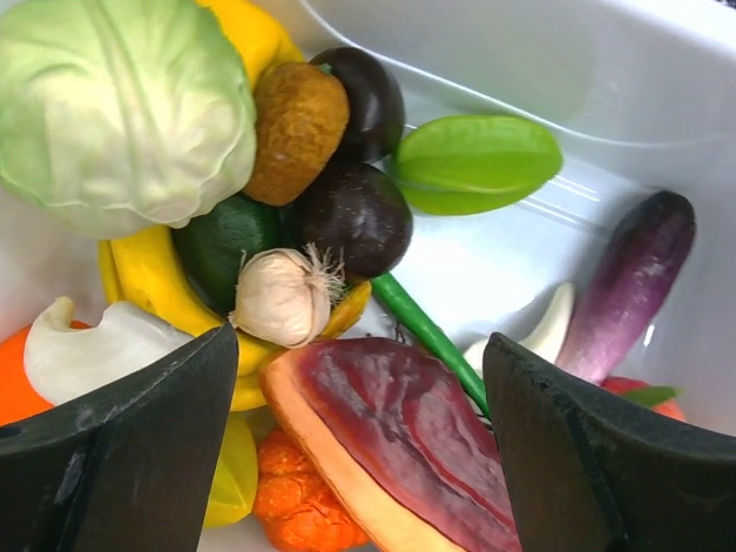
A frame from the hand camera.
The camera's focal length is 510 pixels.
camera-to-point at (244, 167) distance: 195 mm
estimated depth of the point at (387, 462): 235 mm
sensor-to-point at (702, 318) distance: 317 mm
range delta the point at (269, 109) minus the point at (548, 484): 120 mm
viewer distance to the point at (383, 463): 235 mm
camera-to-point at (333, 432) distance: 233 mm
